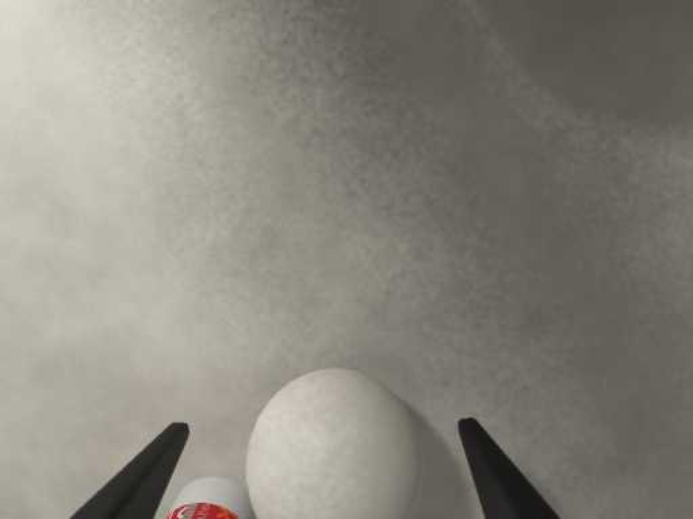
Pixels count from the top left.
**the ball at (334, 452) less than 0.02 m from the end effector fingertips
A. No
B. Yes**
B. Yes

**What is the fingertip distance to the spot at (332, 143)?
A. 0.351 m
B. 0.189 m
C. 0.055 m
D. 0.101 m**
D. 0.101 m

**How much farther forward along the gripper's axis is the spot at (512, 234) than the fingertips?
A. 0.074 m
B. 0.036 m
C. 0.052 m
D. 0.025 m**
C. 0.052 m

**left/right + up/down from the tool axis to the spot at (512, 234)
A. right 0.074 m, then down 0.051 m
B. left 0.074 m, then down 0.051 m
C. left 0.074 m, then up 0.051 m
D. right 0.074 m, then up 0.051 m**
D. right 0.074 m, then up 0.051 m

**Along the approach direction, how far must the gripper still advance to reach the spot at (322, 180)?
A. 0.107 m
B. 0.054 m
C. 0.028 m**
B. 0.054 m

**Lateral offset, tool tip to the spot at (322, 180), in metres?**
Left 0.002 m.

